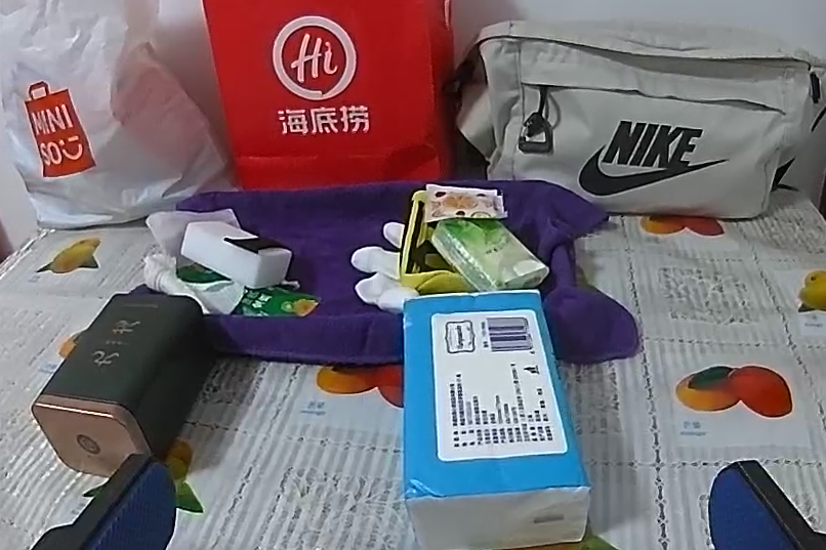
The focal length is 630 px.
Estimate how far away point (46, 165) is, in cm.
58.1
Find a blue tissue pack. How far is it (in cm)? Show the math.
Pixel: (493, 415)
Opposite edges: (403, 425), (569, 415)
Apparent size = √((569 − 403)² + (425 − 415)²) = 166 px
Physical size ≈ 8.7 cm
Depth = focal length × physical size / apparent size = 630 × 8.7 / 166 = 33.0 cm
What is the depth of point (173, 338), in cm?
38.9
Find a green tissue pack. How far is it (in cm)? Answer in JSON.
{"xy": [493, 256], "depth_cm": 45.1}
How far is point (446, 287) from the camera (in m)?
0.454
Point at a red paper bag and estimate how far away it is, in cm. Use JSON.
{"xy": [329, 67], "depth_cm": 57.9}
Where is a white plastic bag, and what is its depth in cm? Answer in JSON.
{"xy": [93, 97], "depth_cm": 53.0}
